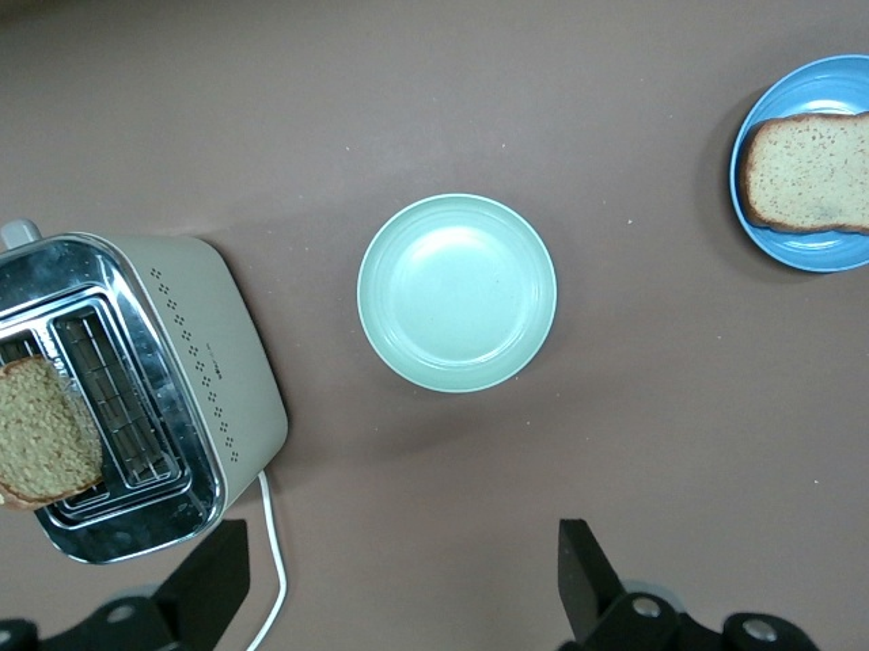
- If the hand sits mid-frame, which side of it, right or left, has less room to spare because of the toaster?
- left
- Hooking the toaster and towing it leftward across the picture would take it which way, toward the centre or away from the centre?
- away from the centre
